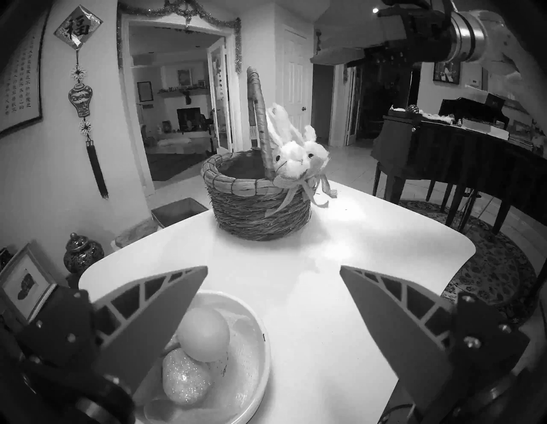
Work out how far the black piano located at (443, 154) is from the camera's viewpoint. Approximately 0.964 m
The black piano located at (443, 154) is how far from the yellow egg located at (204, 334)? Approximately 1.307 m
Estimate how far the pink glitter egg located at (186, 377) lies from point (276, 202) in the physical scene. Approximately 0.249 m
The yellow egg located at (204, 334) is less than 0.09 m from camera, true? Nope
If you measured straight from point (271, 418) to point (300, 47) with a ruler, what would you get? Approximately 4.006 m
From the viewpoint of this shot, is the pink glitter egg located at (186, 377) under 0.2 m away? Yep
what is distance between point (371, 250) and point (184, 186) Approximately 2.920 m
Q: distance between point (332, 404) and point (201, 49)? Approximately 5.088 m
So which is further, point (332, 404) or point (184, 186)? Point (184, 186)
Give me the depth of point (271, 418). Approximately 0.151 m
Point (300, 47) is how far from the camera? Approximately 2.982 m
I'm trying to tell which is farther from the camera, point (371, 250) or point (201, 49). Point (201, 49)
